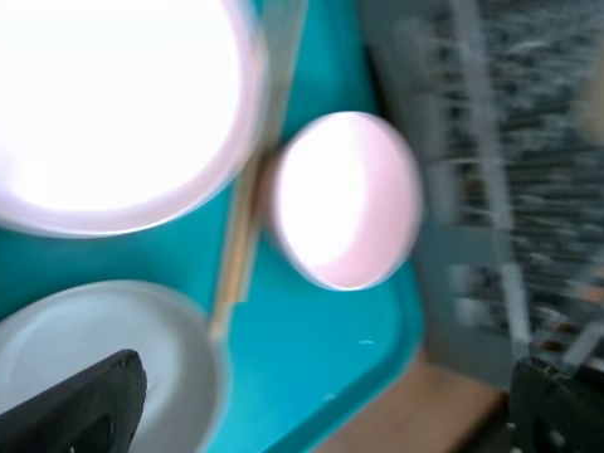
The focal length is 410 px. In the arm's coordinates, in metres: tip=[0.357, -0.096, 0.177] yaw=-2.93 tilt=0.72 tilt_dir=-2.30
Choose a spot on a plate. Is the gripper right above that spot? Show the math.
Plate: at (108, 316)
Spot straight below the gripper: (152, 266)
Offset right in the image ≈ -0.025 m
Offset up in the image ≈ -0.026 m
Image right, in the arm's axes = (cos(yaw), sin(yaw)) = (cos(-2.93), sin(-2.93)) = (-0.978, -0.210)
Image up, in the arm's axes = (-sin(yaw), cos(yaw)) = (0.210, -0.978)
Move = offset right × image right + offset up × image up = -0.025 × (-0.978, -0.210) + (-0.026) × (0.210, -0.978) = (0.019, 0.031) m
Target = tip + move = (0.357, -0.096) + (0.019, 0.031) = (0.376, -0.065) m
Distance to move = √(0.019² + 0.031²) = 0.036 m
Lined up (within 0.02 m)? 0.036 ≥ 0.02, so no
